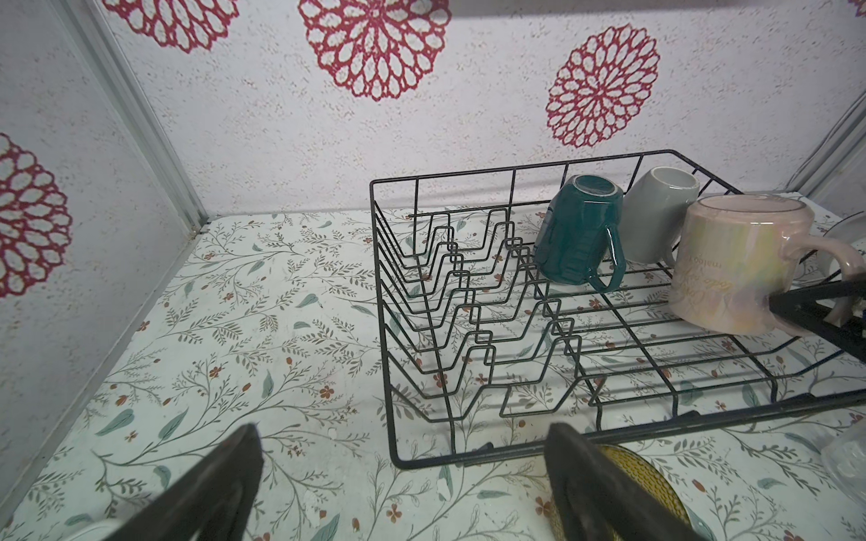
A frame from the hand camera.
The tall pink mug seen at 730,262 is located 14.4 inches from the end effector's fingertips.
The approach depth from the fingertips to the dark teal mug seen at 576,235 is about 10.6 inches.
The distance from the fingertips to the grey mug seen at 656,211 is 16.5 inches.
